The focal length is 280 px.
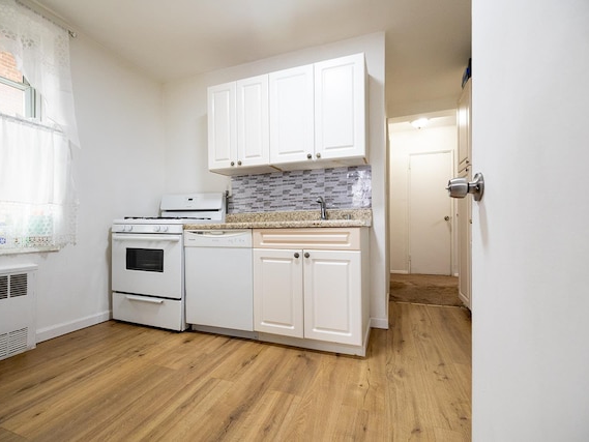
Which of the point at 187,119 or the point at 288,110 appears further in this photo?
the point at 187,119

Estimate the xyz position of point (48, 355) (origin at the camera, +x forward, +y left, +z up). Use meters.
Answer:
(1.78, 1.62, -0.89)

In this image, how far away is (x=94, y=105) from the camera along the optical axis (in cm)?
239

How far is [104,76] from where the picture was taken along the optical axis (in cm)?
249

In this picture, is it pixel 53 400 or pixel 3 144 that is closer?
pixel 53 400

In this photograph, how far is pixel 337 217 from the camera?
2.44 m

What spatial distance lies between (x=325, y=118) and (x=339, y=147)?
0.82 feet

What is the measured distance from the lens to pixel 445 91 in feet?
11.5

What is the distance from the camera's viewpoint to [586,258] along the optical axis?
0.93 feet

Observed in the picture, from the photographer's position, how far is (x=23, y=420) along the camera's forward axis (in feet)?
3.88

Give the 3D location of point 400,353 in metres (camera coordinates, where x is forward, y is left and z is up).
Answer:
(1.85, -0.69, -0.87)

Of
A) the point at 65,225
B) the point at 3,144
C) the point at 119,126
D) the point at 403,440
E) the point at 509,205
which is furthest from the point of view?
the point at 119,126

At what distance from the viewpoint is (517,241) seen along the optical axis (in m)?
0.44

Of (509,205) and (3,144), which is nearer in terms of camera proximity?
(509,205)

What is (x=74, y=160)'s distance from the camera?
222cm

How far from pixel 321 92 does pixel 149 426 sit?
7.45 ft

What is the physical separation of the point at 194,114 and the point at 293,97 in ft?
4.42

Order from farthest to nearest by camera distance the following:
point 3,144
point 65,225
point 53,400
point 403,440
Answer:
point 65,225
point 3,144
point 53,400
point 403,440

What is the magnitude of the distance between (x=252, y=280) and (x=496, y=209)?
5.61ft

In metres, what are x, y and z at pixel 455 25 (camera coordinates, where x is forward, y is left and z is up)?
(2.31, -1.31, 1.60)

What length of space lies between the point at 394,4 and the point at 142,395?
2965mm

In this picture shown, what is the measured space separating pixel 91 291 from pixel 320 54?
9.54 ft

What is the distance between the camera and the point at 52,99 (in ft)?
6.57
